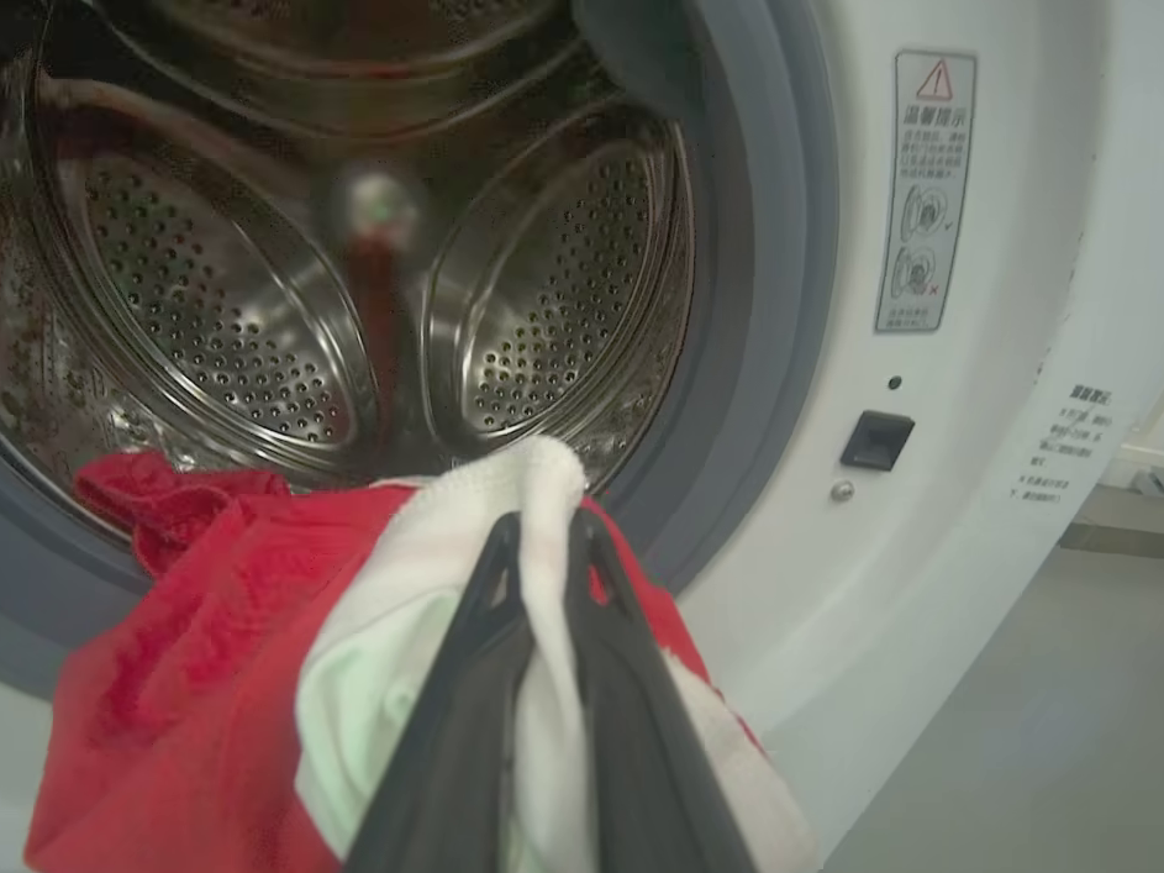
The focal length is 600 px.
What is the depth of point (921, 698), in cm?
27.3
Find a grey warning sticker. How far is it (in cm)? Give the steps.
Location: (933, 112)
Opposite edges: (916, 331), (937, 53)
Size in pixels = √((937 - 916)² + (331 - 53)²) = 279 px
Physical size ≈ 7.3 cm
Depth = focal length · physical size / size in pixels = 600 · 7.3 / 279 = 15.7 cm
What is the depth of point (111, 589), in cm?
24.6
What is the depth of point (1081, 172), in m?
0.15
